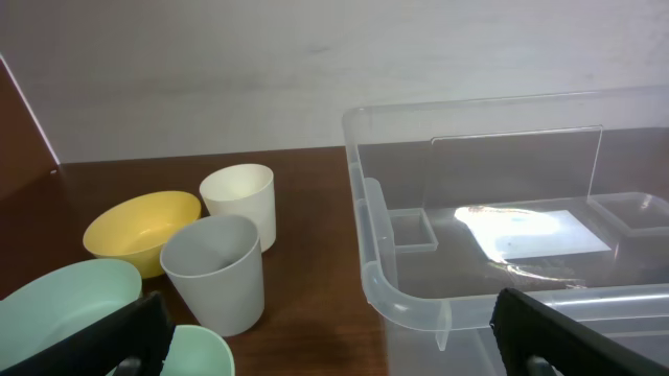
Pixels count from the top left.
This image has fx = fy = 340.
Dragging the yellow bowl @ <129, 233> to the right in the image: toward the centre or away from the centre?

toward the centre

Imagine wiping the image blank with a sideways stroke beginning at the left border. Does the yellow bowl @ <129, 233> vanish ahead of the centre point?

yes

